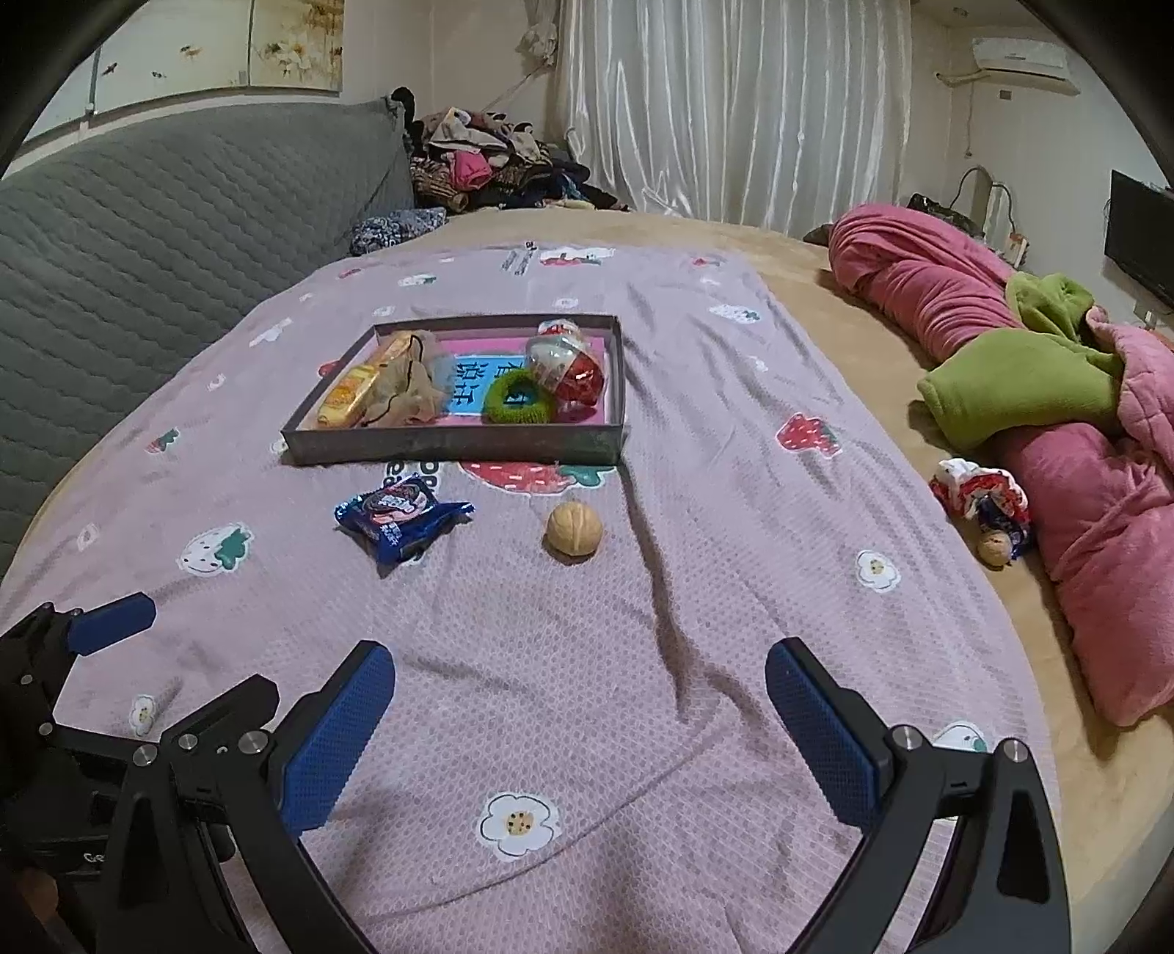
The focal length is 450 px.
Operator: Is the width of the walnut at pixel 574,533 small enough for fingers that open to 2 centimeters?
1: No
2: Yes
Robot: 1
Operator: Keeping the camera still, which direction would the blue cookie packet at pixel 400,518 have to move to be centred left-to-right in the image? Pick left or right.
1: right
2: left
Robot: 1
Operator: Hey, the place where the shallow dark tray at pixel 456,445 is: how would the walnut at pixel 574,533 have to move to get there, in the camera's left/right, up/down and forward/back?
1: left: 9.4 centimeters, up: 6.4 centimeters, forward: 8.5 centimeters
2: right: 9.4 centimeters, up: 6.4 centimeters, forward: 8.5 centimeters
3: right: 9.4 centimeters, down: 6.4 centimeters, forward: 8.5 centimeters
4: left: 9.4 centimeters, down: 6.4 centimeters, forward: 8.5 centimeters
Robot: 1
